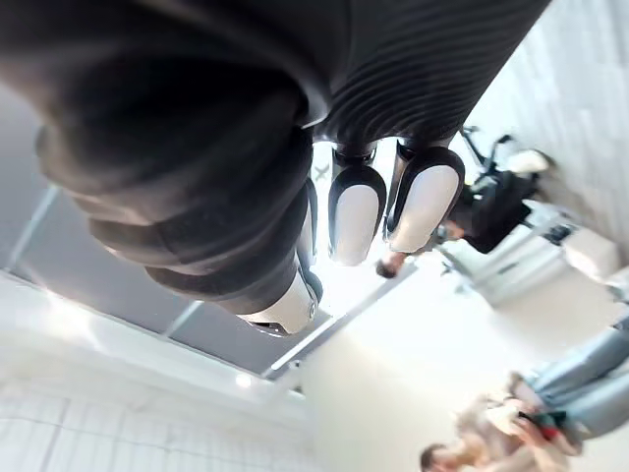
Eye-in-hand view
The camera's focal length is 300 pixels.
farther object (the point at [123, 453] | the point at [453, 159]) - the point at [123, 453]
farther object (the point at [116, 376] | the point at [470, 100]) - the point at [116, 376]
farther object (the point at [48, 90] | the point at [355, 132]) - the point at [355, 132]
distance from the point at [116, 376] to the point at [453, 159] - 242.5 cm
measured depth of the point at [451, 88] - 7.2 cm
